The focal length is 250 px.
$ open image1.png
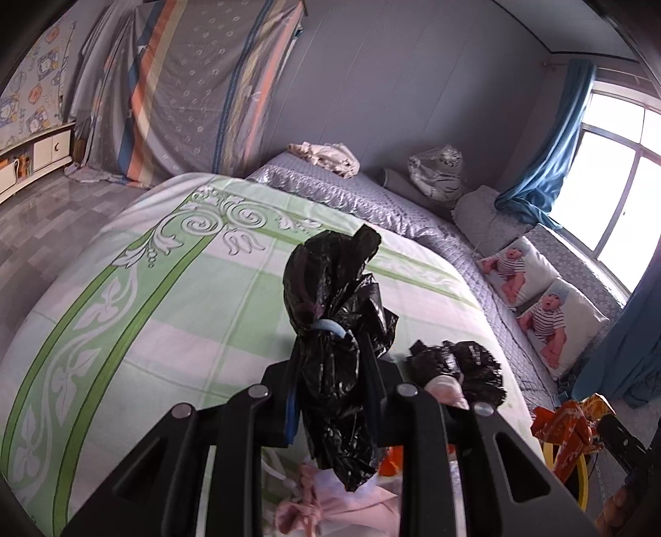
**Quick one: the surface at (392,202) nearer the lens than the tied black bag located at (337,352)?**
No.

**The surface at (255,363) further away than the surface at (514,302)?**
No.

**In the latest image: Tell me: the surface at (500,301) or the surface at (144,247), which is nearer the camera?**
Of the surface at (500,301) and the surface at (144,247), the one in front from the camera's view is the surface at (144,247).

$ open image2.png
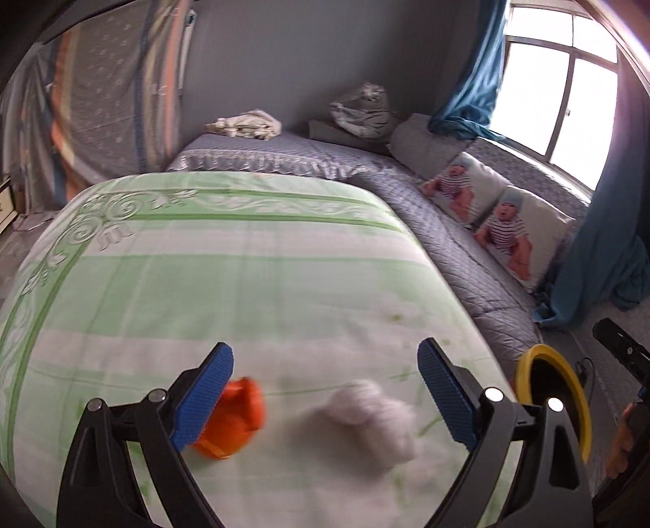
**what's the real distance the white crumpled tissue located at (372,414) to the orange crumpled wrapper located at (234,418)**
The distance from the white crumpled tissue located at (372,414) to the orange crumpled wrapper located at (234,418) is 9.6 centimeters.

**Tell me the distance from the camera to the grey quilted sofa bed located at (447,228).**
The scene depth at the grey quilted sofa bed located at (447,228) is 91.7 centimeters.

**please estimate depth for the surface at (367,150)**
The camera is separated from the surface at (367,150) by 182.6 centimeters.

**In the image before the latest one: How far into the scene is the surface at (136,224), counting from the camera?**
The distance between the lens and the surface at (136,224) is 28.7 centimeters.

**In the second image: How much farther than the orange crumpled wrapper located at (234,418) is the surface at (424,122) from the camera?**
Along the optical axis, the surface at (424,122) is offset behind the orange crumpled wrapper located at (234,418) by 146.7 centimeters.

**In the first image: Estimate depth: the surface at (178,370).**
The camera sees the surface at (178,370) at a depth of 18.2 centimeters.

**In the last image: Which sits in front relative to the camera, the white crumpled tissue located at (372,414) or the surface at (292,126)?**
The nearer to the camera, of the white crumpled tissue located at (372,414) and the surface at (292,126), is the white crumpled tissue located at (372,414).

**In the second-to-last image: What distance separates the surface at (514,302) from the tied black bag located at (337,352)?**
The estimated distance from the tied black bag located at (337,352) to the surface at (514,302) is 131.7 centimeters.

